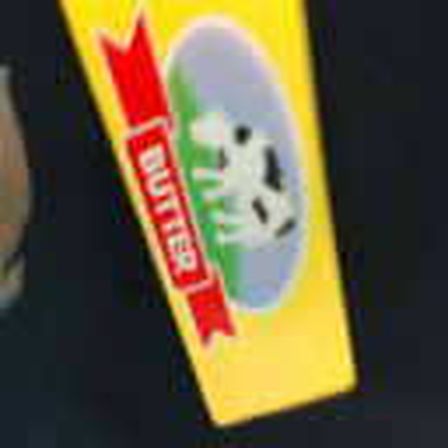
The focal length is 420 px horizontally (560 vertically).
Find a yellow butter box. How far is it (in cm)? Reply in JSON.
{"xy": [208, 106], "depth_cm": 6.9}
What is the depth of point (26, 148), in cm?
10.0
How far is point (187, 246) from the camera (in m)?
0.080
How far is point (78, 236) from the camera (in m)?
0.109
